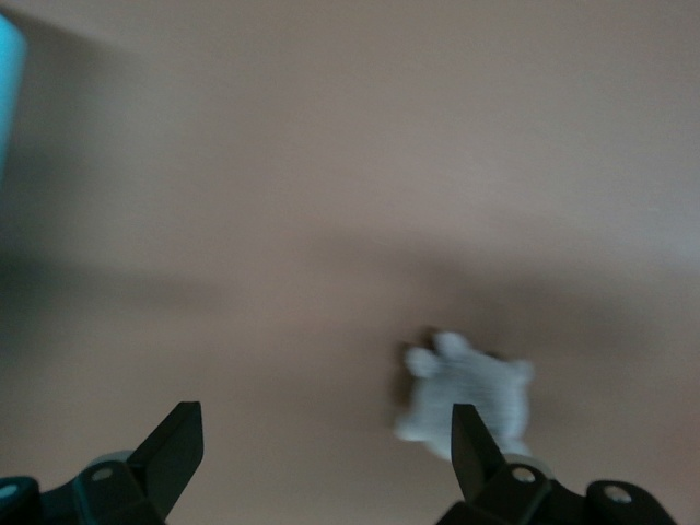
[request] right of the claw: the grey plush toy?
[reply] yes
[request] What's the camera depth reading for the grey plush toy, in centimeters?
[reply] 35.0cm
